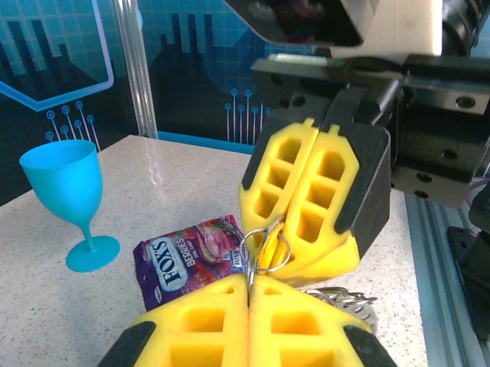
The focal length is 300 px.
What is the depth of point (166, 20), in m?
0.706
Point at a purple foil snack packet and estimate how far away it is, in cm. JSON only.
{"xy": [184, 259], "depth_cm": 39.4}
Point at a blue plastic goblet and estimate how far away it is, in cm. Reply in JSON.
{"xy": [67, 195], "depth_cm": 34.8}
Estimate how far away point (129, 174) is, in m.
0.643
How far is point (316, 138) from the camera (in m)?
0.114
